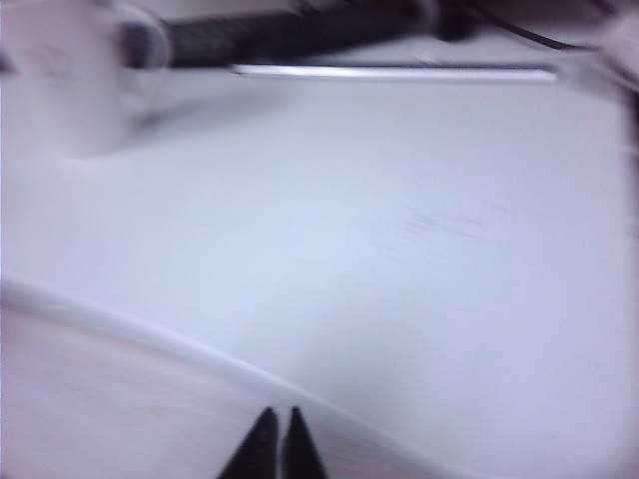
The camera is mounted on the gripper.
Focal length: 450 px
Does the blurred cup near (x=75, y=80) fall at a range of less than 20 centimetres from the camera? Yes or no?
no
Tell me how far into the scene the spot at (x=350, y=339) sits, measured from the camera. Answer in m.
0.190 metres
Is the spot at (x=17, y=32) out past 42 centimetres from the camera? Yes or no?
no
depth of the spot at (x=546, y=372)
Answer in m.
0.165 metres
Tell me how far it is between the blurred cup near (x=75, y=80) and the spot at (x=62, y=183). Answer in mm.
77 millimetres
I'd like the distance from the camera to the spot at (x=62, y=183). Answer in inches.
13.7 inches
